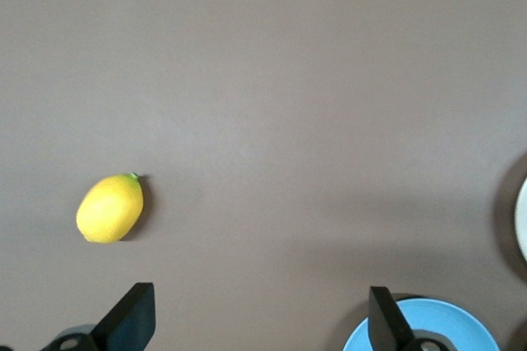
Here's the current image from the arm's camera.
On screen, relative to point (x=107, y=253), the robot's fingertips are lower.
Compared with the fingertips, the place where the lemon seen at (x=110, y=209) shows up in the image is higher.
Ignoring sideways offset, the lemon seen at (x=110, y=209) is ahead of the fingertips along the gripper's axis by 24.6 cm.
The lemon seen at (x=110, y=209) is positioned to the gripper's left.
